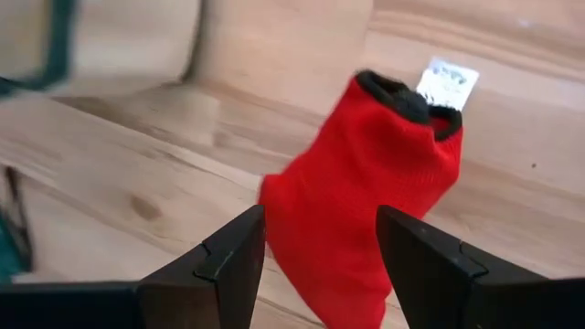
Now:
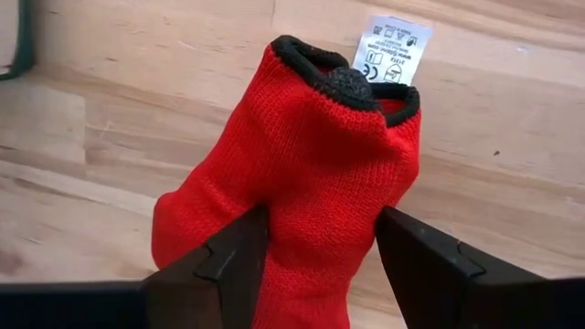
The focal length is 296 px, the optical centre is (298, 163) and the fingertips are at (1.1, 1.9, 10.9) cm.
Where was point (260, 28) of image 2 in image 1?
[352, 60]
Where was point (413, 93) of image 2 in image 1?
[458, 116]
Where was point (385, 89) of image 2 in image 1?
[439, 110]
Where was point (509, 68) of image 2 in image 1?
[547, 98]
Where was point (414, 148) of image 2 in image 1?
[455, 159]
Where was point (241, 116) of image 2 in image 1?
[330, 124]
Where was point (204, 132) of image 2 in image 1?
[300, 130]
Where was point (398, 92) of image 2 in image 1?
[447, 115]
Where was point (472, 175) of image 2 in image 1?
[512, 182]
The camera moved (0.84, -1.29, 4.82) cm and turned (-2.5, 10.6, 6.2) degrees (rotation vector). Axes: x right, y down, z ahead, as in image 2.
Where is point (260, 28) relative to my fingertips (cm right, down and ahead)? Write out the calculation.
Match in image 1: (352, 60)
Lens distortion: small
With the camera's turn undone = (352, 60) rotated by (2.5, -10.6, -6.2) degrees = (285, 44)
Parallax in x = 285 − 260 = 25 px
Pixels from centre = 285 − 298 = -13 px
Depth = (focal length × move right − pixels from centre × move ahead) ÷ parallax = (296 × 0.84 − (-13) × 4.82) ÷ 25 = (248.64 − (-62.66)) ÷ 25 = 311.3 ÷ 25 = 12.5 cm
Right of the camera = (x − centre x) × depth ÷ focal length = (260 − 298) × 12.5 ÷ 296 = -1.6 cm
Down from the camera = (y − centre y) × depth ÷ focal length = (28 − 163) × 12.5 ÷ 296 = -5.7 cm
From the fingertips = (right, down, depth) − fingertips = (-1.6, -5.7, 12.5) − (1.1, 1.9, 10.9) = (-2.7, -7.6, 1.6) cm
Between the fingers? no
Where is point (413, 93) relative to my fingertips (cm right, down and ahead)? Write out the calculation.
Match in image 1: (458, 116)
Lens distortion: small, but the shift is too small to rely on once the turn is undone
Estimated depth ≈ 9.4 cm
Right of the camera = (x − centre x) × depth ÷ focal length = (413 − 298) × 9.4 ÷ 296 = 3.7 cm
Down from the camera = (y − centre y) × depth ÷ focal length = (93 − 163) × 9.4 ÷ 296 = -2.2 cm
From the fingertips = (right, down, depth) − fingertips = (3.7, -2.2, 9.4) − (1.1, 1.9, 10.9) = (2.6, -4.1, -1.5) cm
Between the fingers? no
